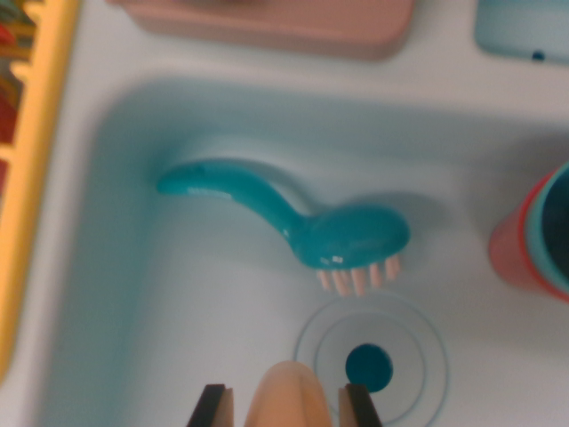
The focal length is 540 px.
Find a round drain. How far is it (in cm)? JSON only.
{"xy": [374, 342], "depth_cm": 21.0}
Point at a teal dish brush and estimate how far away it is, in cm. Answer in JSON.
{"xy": [342, 242], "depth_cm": 18.4}
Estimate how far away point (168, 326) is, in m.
0.217
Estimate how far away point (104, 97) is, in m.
0.166
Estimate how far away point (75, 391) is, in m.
0.182
